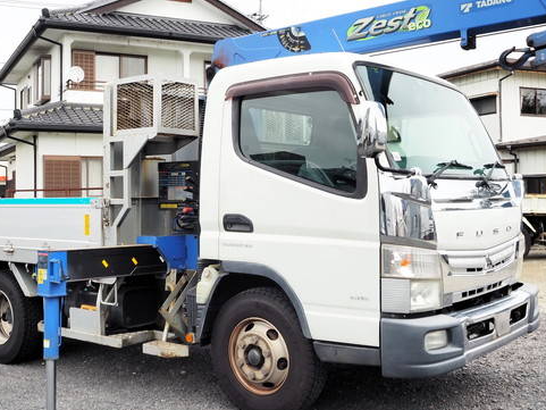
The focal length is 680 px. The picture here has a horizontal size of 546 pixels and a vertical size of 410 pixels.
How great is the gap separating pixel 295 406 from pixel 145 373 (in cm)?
225

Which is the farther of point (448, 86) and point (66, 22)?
point (66, 22)

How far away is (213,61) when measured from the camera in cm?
669

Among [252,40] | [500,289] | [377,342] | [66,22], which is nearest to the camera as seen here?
[377,342]

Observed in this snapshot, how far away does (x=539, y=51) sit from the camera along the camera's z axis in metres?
5.68

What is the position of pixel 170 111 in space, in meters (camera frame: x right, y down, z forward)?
(-0.87, -0.80, 5.77)

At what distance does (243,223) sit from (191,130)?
1283mm

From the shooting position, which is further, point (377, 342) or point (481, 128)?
point (481, 128)

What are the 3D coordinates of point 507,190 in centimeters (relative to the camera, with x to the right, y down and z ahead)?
(181, -12, 528)

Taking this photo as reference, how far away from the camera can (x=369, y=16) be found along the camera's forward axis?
6.02m

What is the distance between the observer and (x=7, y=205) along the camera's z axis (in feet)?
21.9

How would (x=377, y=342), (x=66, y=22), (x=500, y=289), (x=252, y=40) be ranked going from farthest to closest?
(x=66, y=22)
(x=252, y=40)
(x=500, y=289)
(x=377, y=342)

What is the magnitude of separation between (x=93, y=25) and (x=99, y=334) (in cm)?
1382

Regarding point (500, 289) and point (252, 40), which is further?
point (252, 40)

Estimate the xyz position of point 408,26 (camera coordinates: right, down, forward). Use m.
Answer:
(1.17, -1.55, 5.88)

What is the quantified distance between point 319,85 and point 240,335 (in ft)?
6.20

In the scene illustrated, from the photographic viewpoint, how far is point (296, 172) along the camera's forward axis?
15.6 feet

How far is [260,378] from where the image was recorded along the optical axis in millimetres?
4905

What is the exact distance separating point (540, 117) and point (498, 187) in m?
21.3

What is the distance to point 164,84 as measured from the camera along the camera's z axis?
5.70m

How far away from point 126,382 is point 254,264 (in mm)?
2123

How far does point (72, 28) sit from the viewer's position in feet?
57.6

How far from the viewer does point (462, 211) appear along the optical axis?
15.0ft
